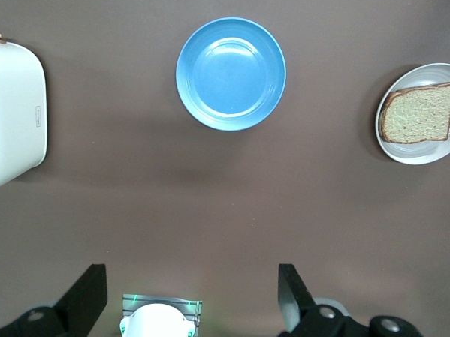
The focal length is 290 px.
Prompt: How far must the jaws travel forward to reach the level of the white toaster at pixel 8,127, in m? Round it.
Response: Close to 0.29 m.

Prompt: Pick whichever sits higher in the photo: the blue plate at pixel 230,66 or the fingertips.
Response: In the photo, the blue plate at pixel 230,66 appears higher than the fingertips.

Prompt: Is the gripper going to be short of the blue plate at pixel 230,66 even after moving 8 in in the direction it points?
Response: yes

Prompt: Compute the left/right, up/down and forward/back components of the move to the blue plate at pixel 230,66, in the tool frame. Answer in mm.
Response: It's 43 mm right, 202 mm up and 394 mm forward.

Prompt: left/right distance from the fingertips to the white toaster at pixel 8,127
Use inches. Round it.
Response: Around 12 in left.

